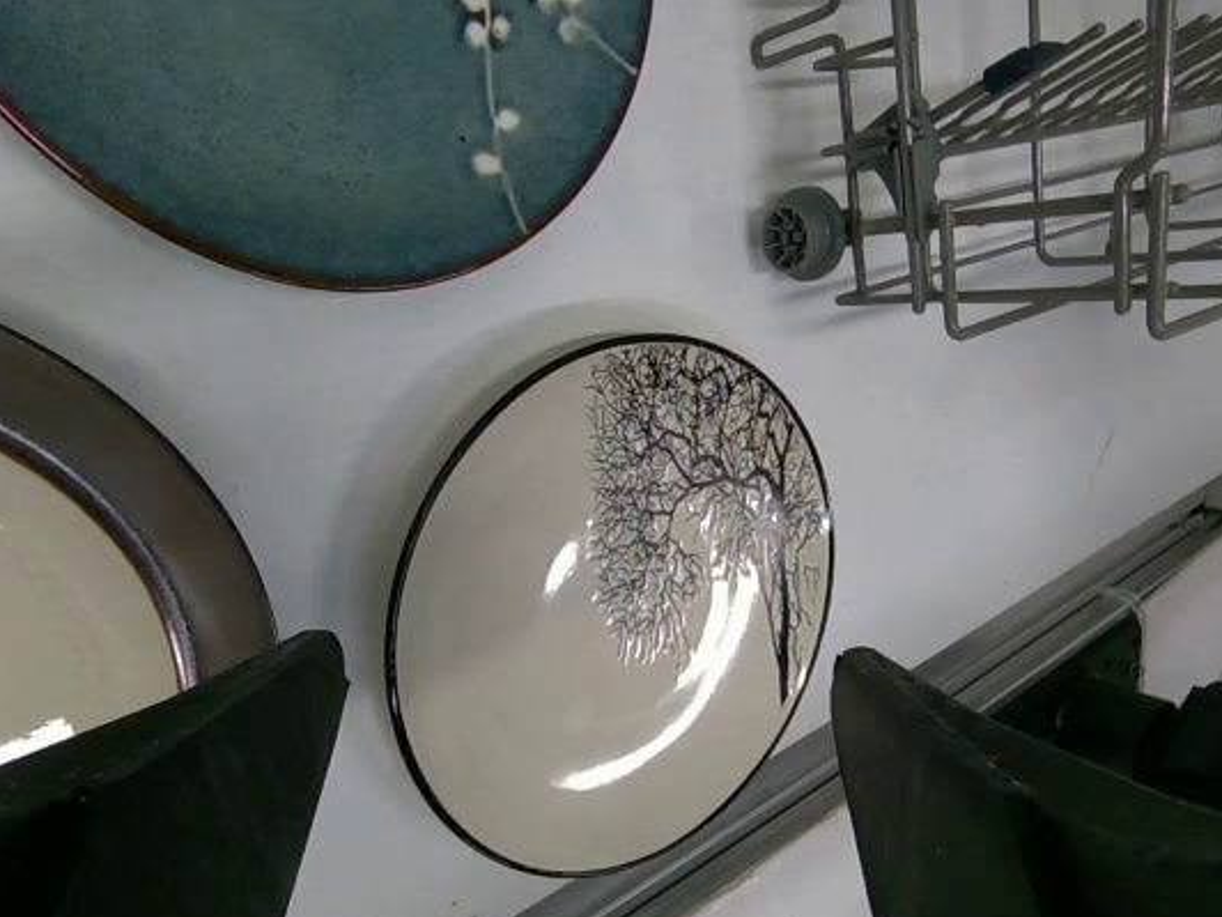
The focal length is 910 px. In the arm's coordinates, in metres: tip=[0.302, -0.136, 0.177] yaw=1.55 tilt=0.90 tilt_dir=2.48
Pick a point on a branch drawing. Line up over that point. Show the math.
Branch drawing: pixel (706, 483)
Spot straight below the gripper: (277, 520)
Gap right in the image: about 0.172 m
Gap up in the image: about 0.000 m
Image right, in the arm's axes = (cos(yaw), sin(yaw)) = (cos(1.55), sin(1.55)) = (0.021, 1.000)
Image up, in the arm's axes = (-sin(yaw), cos(yaw)) = (-1.000, 0.021)
Move = gap right * image right + gap up * image up = 0.172 * (0.021, 1.000) + 0.000 * (-1.000, 0.021) = (0.004, 0.172) m
Goal = tip + move = (0.302, -0.136) + (0.004, 0.172) = (0.306, 0.036) m
Length of the move = sqrt(0.004^2 + 0.172^2) = 0.172 m
Already lined up (within 0.02 m)? 0.172 >= 0.02, so no
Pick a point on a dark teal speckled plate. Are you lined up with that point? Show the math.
Dark teal speckled plate: pixel (345, 143)
Spot straight below the gripper: (277, 520)
Gap right in the image: about 0.023 m
Gap up in the image: about 0.110 m
Image right, in the arm's axes = (cos(yaw), sin(yaw)) = (cos(1.55), sin(1.55)) = (0.021, 1.000)
Image up, in the arm's axes = (-sin(yaw), cos(yaw)) = (-1.000, 0.021)
Move = gap right * image right + gap up * image up = 0.023 * (0.021, 1.000) + 0.110 * (-1.000, 0.021) = (-0.110, 0.025) m
Goal = tip + move = (0.302, -0.136) + (-0.110, 0.025) = (0.192, -0.111) m
Length of the move = sqrt((-0.110)^2 + 0.025^2) = 0.113 m
Lined up (within 0.02 m)? 0.113 >= 0.02, so no
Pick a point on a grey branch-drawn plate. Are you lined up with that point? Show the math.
Grey branch-drawn plate: pixel (614, 580)
Spot straight below the gripper: (277, 520)
Gap right in the image: about 0.130 m
Gap up in the image: about -0.036 m
Image right, in the arm's axes = (cos(yaw), sin(yaw)) = (cos(1.55), sin(1.55)) = (0.021, 1.000)
Image up, in the arm's axes = (-sin(yaw), cos(yaw)) = (-1.000, 0.021)
Move = gap right * image right + gap up * image up = 0.130 * (0.021, 1.000) + (-0.036) * (-1.000, 0.021) = (0.039, 0.129) m
Goal = tip + move = (0.302, -0.136) + (0.039, 0.129) = (0.341, -0.007) m
Length of the move = sqrt(0.039^2 + 0.129^2) = 0.135 m
Lined up (within 0.02 m)? 0.135 >= 0.02, so no
